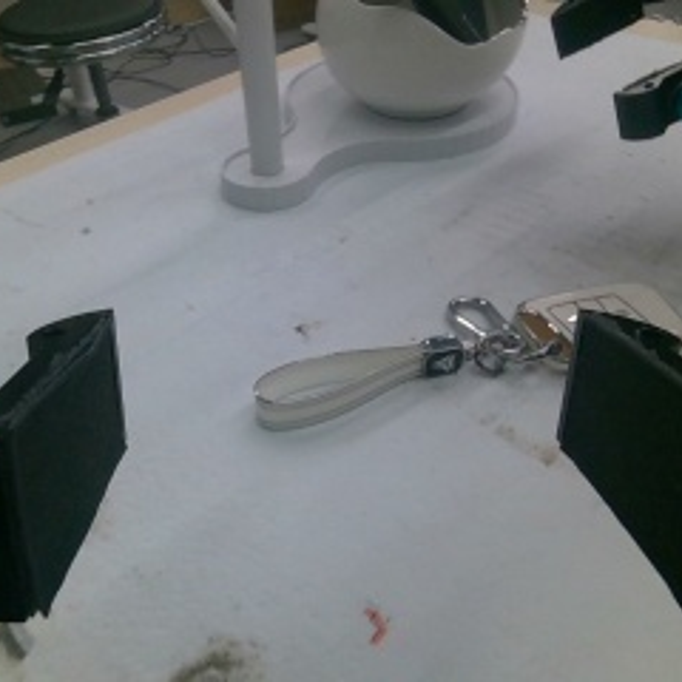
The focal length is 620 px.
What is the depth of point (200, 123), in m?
0.463
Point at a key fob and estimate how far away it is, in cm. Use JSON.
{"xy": [544, 319], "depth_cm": 26.5}
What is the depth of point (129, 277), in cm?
32.9
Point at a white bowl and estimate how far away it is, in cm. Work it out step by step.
Location: (402, 63)
Edges: (325, 59), (512, 59)
Size in the image = 512 - 325 = 187 px
Actual size ≈ 11.8 cm
Distance from the camera = focal length × actual size / size in the image = 620 × 11.8 / 187 = 39.1 cm
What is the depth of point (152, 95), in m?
2.094
